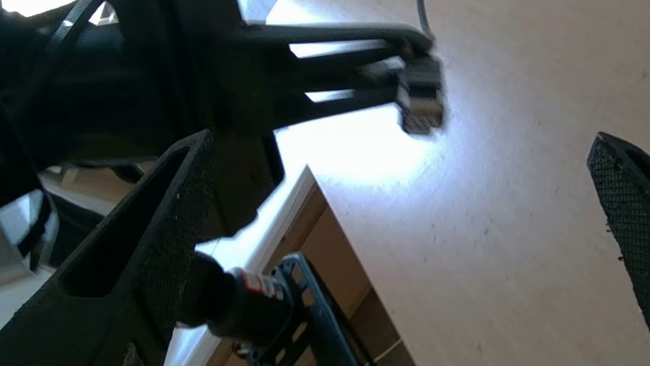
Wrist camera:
Which is the far one, pixel (474, 193) or the plug located at (419, 103)?
Answer: pixel (474, 193)
Let me know how far beyond pixel (388, 87) pixel (439, 154) sits along the viewing direction.
Answer: 340mm
Checking: how far is pixel (198, 288) from my camera right now?
Answer: 570mm
distance camera pixel (92, 116)
Answer: 166mm
So how far away from us is pixel (260, 4) in this picture?
Answer: 1724mm
Depth estimate for pixel (316, 347), please.
Answer: 588mm
